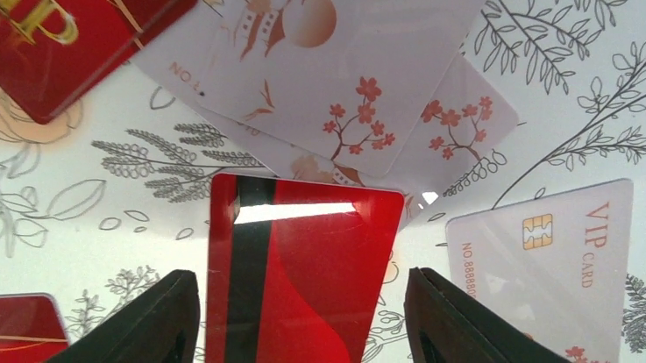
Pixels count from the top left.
Moving the pale card @ (538, 251) toward the red card @ (50, 8): is that a move to the left or to the right in this view?
[A] right [B] left
-> B
With respect to the image's vertical axis, is the red card @ (50, 8) displaced down or up from the pale card @ (538, 251)?
[A] up [B] down
-> A
